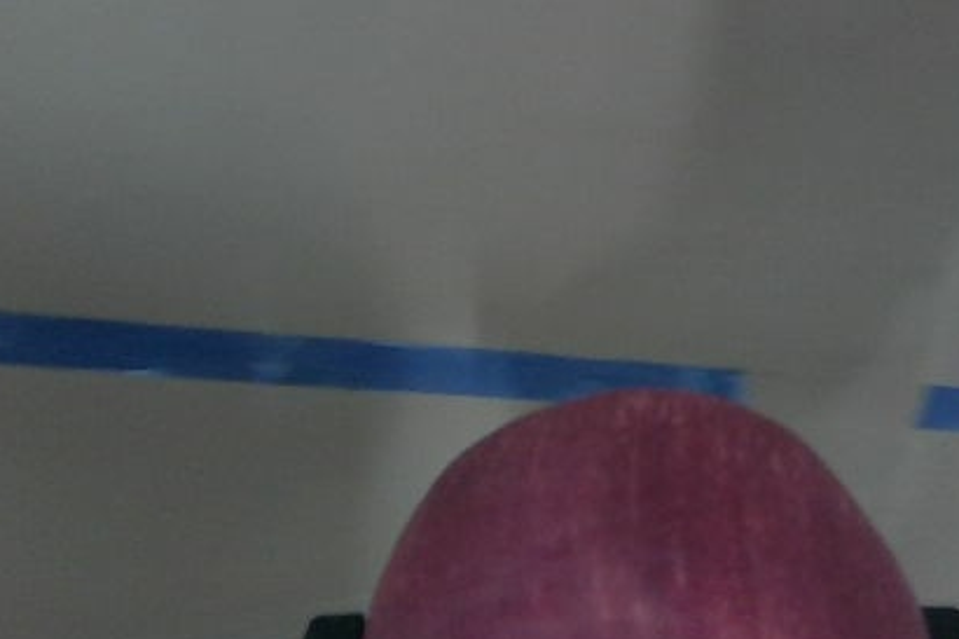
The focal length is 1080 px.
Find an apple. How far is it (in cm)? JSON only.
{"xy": [642, 616], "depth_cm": 13.7}
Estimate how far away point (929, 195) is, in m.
0.215
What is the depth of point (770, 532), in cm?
14.6
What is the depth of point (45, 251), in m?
0.192
